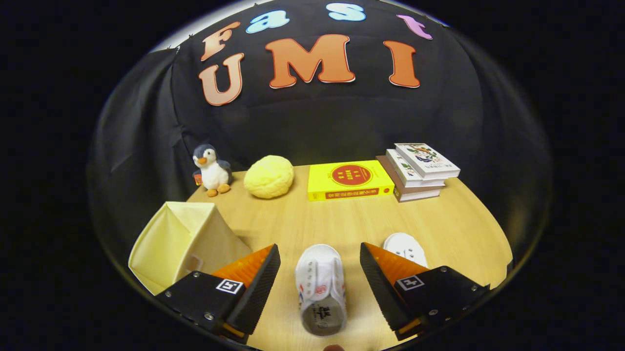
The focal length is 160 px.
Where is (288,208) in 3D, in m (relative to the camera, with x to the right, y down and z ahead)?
(-0.088, 0.094, 0.483)

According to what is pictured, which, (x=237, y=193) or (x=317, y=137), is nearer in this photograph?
(x=237, y=193)

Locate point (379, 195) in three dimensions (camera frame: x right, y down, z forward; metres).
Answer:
(0.201, 0.052, 0.488)

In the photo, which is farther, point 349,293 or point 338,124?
point 338,124

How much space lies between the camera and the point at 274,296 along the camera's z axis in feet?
0.767

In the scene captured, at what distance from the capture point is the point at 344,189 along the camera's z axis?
0.478 meters

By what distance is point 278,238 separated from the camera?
1.260 ft

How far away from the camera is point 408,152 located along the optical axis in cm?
53.1

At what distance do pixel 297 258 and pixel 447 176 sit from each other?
1.772 feet

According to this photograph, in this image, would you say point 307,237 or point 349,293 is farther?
point 307,237

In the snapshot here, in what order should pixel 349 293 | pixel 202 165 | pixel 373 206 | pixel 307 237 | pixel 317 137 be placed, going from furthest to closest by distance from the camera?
1. pixel 317 137
2. pixel 202 165
3. pixel 373 206
4. pixel 307 237
5. pixel 349 293

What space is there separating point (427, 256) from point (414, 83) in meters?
0.781

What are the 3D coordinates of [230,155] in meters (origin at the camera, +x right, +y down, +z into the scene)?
(-0.511, -0.177, 0.839)

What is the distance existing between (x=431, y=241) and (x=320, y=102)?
0.709m

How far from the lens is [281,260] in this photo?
12.71 inches

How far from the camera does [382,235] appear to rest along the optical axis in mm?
354

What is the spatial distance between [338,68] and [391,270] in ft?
2.437

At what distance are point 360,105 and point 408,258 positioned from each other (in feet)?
2.190

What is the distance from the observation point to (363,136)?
699 mm

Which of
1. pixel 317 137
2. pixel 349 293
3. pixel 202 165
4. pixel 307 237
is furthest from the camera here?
pixel 317 137

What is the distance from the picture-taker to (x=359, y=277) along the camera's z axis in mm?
263

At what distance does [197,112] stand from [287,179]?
0.779 m

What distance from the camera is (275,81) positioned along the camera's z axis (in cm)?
55.4
